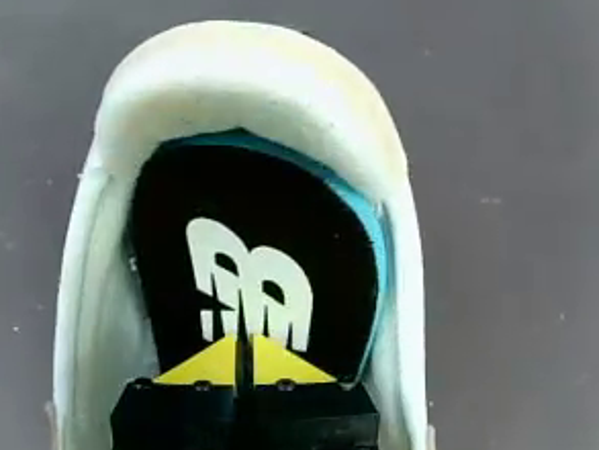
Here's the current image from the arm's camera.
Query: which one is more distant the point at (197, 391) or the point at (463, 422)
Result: the point at (463, 422)
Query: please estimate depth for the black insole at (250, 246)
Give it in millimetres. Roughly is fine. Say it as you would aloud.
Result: ninety-three millimetres
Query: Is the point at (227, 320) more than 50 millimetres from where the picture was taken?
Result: yes
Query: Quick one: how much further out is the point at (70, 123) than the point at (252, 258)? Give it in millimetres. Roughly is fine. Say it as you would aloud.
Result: seventy-two millimetres
